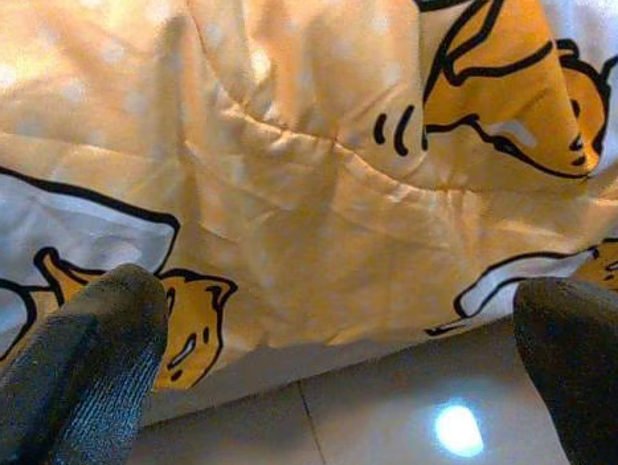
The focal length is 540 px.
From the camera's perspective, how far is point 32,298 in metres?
0.327

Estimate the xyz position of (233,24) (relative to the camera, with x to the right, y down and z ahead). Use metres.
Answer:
(-0.038, -0.104, 0.268)

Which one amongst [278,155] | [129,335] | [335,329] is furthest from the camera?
[335,329]

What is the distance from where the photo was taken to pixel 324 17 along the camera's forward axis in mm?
269

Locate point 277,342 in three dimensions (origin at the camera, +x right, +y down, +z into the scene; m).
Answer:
(-0.028, 0.097, 0.466)

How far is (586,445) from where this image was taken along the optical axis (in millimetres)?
82

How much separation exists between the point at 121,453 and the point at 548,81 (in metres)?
0.303

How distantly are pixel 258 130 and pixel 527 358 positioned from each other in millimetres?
219

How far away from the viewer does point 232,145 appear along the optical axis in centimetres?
29.3

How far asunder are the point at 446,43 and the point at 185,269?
205 millimetres

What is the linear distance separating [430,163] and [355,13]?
10.5 cm

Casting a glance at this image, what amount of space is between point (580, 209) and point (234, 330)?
280 millimetres

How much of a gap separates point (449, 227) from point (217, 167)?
16.7 centimetres

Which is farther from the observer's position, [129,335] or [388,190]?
[388,190]

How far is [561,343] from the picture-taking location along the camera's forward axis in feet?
0.287

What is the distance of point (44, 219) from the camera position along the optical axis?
0.286 metres

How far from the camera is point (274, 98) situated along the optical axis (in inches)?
11.29

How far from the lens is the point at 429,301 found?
1.396ft

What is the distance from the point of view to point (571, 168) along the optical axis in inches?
13.68

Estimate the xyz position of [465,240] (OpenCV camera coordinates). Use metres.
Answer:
(0.114, 0.006, 0.390)

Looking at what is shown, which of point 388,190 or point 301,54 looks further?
point 388,190

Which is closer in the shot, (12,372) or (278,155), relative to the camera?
(12,372)

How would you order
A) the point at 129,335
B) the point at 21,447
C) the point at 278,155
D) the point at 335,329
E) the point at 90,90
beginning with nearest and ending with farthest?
the point at 21,447, the point at 129,335, the point at 90,90, the point at 278,155, the point at 335,329
